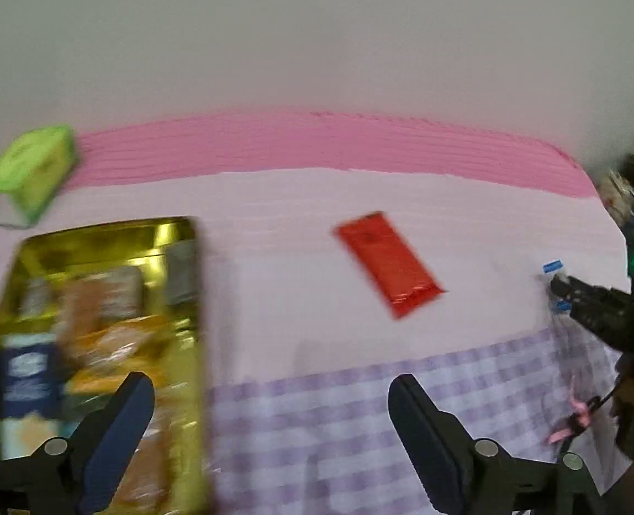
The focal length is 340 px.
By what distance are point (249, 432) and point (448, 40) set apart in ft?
1.92

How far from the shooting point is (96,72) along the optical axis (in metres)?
0.35

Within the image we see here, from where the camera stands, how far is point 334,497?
187 millimetres

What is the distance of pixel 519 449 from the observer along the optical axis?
222mm

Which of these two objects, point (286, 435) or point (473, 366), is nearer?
point (286, 435)

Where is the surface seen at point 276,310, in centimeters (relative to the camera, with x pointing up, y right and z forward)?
(-4.3, -3.3, 27.4)

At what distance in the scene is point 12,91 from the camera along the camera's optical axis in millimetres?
301

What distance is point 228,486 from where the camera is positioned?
18.0 centimetres

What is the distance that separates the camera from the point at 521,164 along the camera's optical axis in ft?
1.75

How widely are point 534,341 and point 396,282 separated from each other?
171 millimetres

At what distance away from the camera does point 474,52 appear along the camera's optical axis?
457mm

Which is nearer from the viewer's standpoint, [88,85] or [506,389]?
[506,389]

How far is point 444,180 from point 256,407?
14.90 inches

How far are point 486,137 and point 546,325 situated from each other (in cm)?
39.4

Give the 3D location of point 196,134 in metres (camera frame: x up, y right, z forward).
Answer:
(0.172, -0.159, 0.426)

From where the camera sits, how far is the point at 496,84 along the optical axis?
50.9 centimetres

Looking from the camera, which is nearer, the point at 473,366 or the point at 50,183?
the point at 473,366
